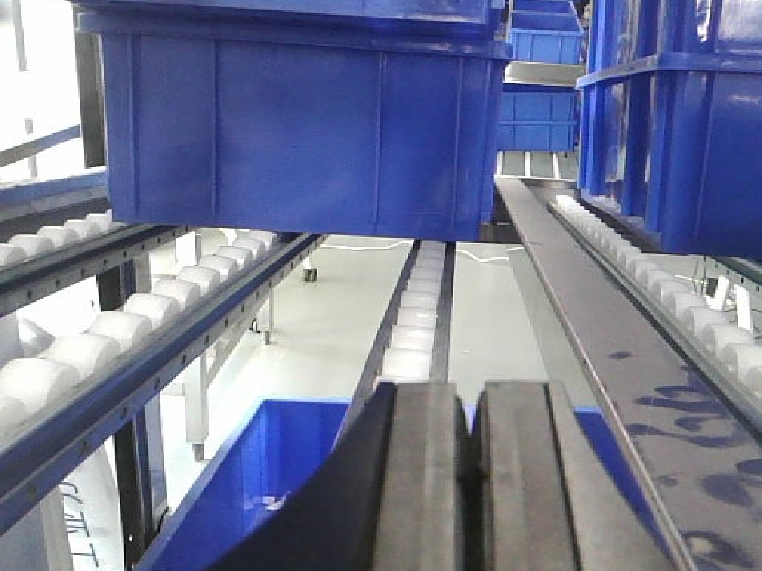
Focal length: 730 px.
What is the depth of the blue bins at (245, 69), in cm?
58.7
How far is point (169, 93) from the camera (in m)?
0.599
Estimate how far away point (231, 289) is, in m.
0.535
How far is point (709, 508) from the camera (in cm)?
22.9
